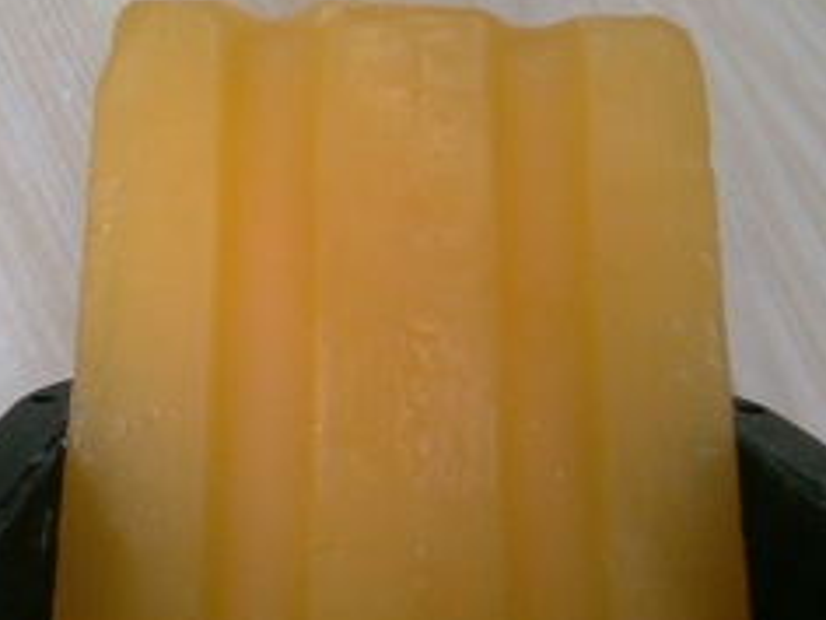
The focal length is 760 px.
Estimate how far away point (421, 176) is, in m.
0.079
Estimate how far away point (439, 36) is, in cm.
8.2
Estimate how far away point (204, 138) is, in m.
0.080
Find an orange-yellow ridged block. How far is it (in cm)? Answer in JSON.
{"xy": [404, 586], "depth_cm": 7.2}
